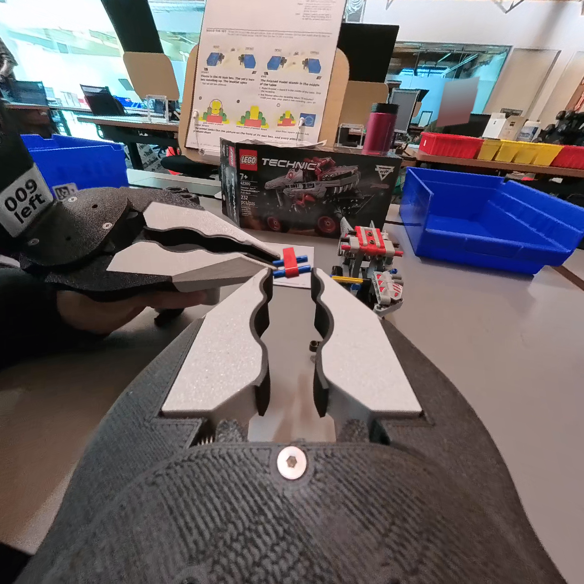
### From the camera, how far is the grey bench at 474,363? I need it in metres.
0.237

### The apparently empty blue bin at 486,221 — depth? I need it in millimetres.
562

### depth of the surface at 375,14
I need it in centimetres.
493.9

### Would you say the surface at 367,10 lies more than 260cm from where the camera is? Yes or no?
Yes.

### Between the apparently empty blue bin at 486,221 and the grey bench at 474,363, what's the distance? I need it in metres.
0.482

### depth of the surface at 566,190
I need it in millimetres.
1510

